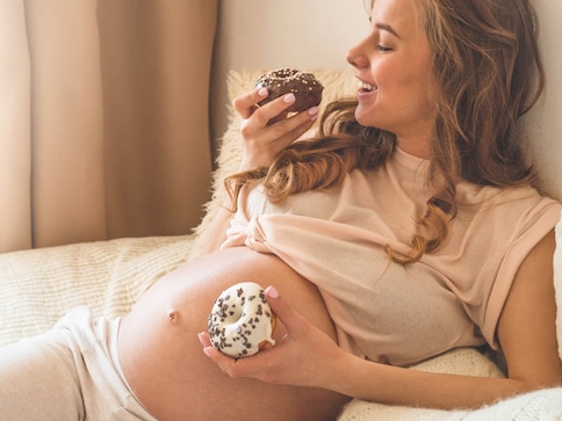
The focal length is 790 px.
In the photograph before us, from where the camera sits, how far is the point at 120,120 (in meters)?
2.32

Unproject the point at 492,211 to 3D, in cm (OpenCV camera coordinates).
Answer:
(34, 0, 129)

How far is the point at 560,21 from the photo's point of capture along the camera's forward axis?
49.7 inches

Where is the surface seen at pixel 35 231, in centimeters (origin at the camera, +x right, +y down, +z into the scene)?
(-67, 6, 213)

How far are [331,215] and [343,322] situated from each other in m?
0.20

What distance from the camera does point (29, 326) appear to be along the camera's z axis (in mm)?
1581

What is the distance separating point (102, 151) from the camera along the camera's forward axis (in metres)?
2.24

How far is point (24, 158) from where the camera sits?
2.01 meters

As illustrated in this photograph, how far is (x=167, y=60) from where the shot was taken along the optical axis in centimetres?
230

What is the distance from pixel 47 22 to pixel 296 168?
968 mm

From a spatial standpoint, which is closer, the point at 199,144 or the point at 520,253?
the point at 520,253

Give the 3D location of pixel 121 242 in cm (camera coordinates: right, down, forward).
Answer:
(-40, 8, 197)

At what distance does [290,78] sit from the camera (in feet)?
4.66

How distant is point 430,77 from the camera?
1.34 meters

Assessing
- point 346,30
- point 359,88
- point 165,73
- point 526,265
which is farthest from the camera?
point 165,73

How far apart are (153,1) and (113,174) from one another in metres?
0.52

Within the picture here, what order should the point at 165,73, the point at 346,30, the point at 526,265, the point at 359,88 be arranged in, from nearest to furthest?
the point at 526,265 < the point at 359,88 < the point at 346,30 < the point at 165,73

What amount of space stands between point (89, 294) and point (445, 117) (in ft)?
2.81

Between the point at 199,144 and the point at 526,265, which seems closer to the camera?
the point at 526,265

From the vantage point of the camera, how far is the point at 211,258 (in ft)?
4.49

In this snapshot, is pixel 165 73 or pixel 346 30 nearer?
pixel 346 30

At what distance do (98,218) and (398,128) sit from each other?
43.7 inches

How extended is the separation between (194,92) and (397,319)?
1.31 meters
